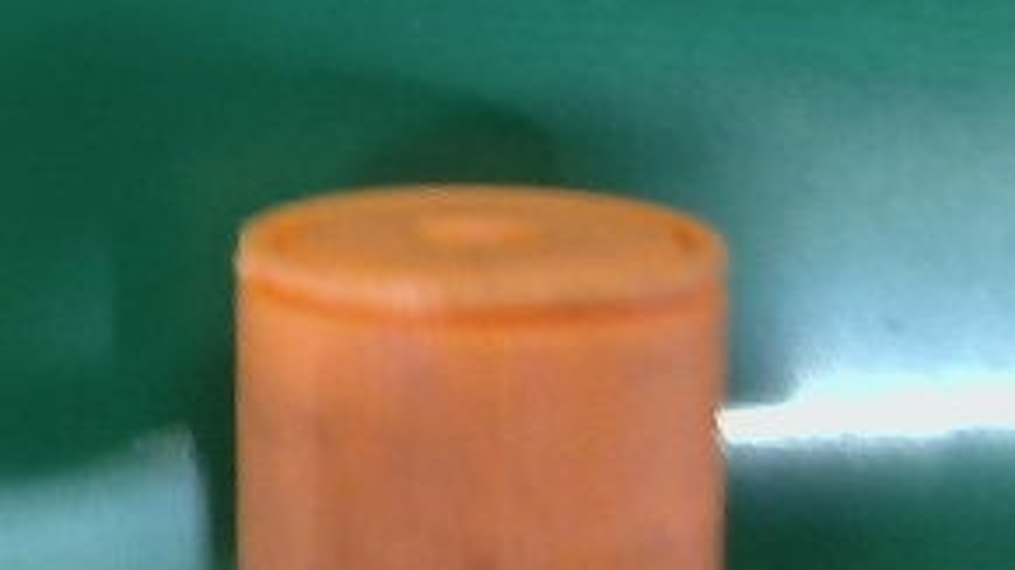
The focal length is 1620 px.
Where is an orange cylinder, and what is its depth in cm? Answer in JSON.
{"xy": [477, 365], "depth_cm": 13.9}
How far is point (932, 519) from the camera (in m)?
0.179
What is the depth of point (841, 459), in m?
0.178
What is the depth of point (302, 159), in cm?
16.8
